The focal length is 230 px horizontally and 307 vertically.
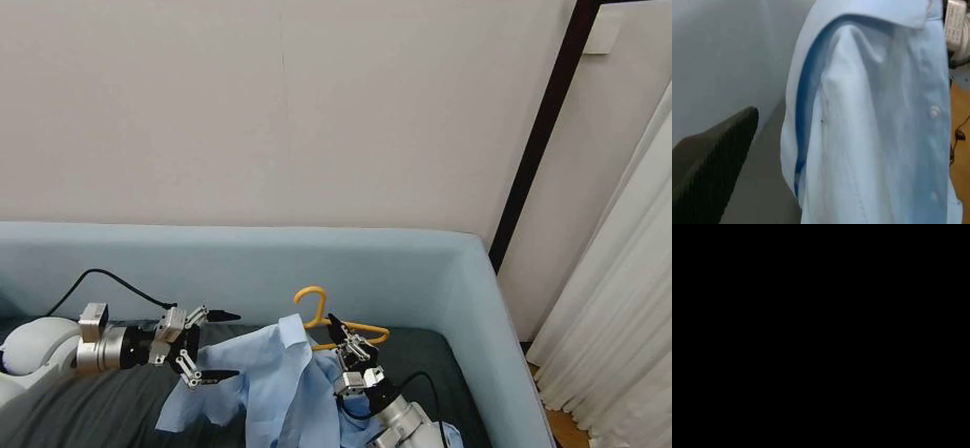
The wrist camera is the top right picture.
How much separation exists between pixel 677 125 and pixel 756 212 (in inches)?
9.67

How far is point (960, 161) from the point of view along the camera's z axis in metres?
1.06

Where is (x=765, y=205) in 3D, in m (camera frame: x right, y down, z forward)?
(-0.146, 0.188, 0.649)

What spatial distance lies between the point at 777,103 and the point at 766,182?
0.26 m

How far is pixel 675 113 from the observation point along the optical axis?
1.854 feet

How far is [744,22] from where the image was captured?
72.5 cm

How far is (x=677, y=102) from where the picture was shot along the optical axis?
0.57 metres

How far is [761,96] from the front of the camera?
81.2 cm

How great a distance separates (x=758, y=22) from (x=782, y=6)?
87mm

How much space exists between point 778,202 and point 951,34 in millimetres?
544

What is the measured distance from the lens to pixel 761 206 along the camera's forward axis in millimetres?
648

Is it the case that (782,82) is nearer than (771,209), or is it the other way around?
(771,209)

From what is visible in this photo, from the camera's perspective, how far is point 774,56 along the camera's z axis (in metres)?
0.84

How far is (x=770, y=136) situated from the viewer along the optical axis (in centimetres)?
79.2

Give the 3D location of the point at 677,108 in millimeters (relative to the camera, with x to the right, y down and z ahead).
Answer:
(-324, -6, 569)

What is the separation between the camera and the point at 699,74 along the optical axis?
0.61 meters

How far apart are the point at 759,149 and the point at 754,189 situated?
0.11 m

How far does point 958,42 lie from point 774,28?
67.1cm

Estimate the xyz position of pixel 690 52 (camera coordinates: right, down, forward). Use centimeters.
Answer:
(-30.6, -10.7, 58.9)
